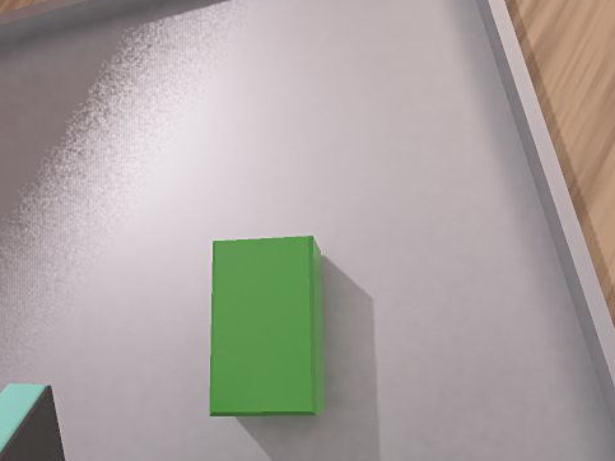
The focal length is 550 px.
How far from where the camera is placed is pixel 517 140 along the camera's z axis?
0.561ft

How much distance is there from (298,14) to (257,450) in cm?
14.4

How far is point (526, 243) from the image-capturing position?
162 mm

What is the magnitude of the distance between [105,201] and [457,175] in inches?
4.56

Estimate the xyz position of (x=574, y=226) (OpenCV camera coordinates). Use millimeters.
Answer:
(73, -1, 152)

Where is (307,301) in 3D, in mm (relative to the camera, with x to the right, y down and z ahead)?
(0, 19, 144)

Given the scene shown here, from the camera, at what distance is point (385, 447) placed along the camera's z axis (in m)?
0.152

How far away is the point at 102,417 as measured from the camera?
0.543 ft

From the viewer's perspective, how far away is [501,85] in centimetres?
17.6

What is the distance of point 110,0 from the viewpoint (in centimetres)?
19.7

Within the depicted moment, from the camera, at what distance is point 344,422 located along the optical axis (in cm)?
15.6

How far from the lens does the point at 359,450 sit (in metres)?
0.153

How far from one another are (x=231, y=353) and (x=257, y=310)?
1.3 centimetres
